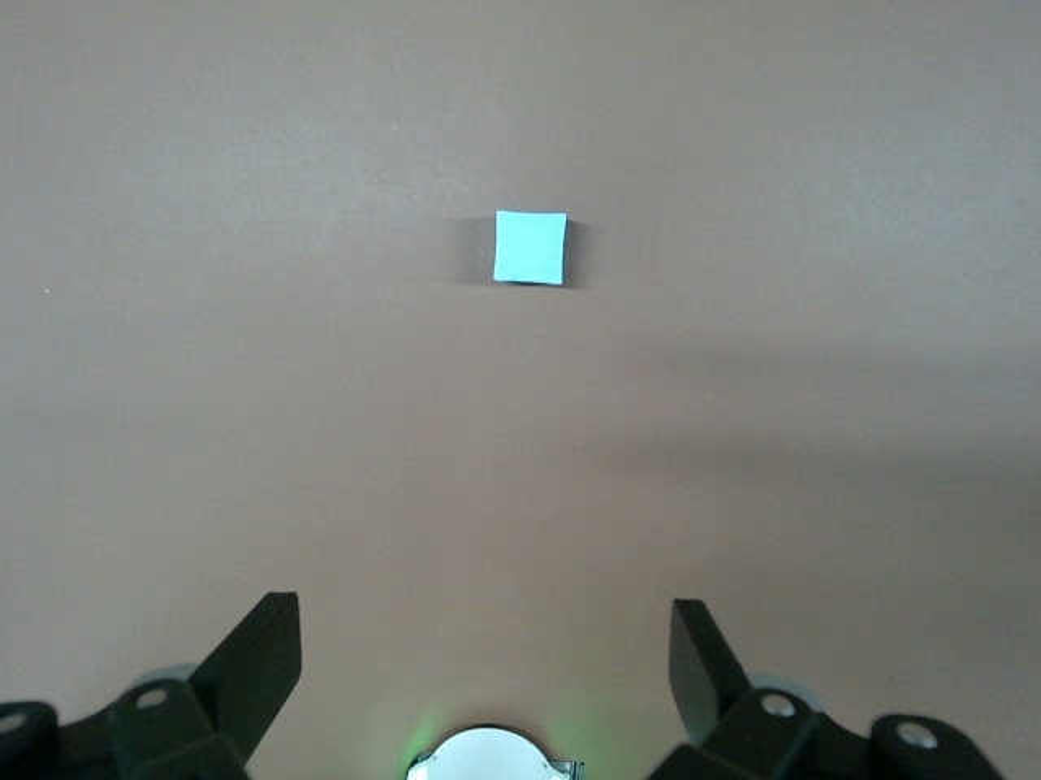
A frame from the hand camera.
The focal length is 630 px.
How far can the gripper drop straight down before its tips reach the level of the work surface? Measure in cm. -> Approximately 47 cm
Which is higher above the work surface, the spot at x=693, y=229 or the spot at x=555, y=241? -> The spot at x=555, y=241
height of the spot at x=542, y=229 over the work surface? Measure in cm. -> Approximately 6 cm
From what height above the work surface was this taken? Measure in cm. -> Approximately 61 cm
